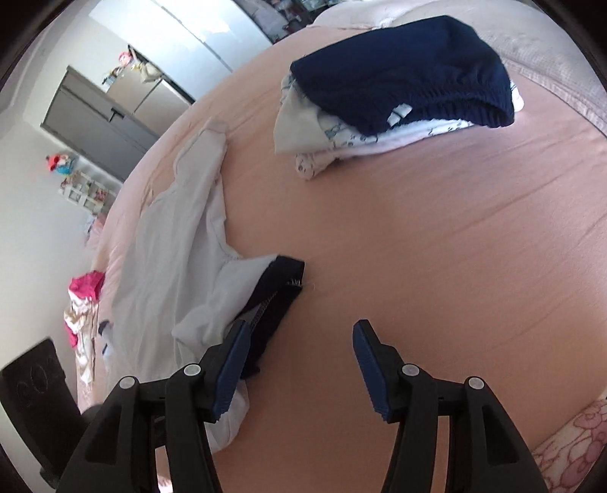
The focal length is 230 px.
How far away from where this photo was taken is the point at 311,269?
142 millimetres

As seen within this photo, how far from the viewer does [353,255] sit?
0.131m

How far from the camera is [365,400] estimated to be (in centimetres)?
10.1

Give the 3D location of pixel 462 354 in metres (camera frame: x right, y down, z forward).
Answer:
(0.075, 0.043, 0.084)

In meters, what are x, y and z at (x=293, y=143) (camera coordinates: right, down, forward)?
(-0.006, -0.087, 0.156)

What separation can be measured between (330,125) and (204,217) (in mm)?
143

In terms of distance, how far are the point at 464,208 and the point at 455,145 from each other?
0.173 ft

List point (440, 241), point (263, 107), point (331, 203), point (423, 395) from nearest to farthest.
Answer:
point (423, 395), point (440, 241), point (331, 203), point (263, 107)

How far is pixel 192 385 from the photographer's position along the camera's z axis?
0.213ft

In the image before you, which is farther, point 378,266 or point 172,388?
point 378,266

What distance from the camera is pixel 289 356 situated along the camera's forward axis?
130mm

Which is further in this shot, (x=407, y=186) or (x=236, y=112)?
(x=236, y=112)

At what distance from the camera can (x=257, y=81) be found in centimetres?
38.9

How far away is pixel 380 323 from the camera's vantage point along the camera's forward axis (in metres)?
0.112

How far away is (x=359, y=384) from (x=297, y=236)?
100 millimetres

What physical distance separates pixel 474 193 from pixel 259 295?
142 millimetres

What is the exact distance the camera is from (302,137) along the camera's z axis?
0.498ft

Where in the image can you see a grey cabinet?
(95, 113)
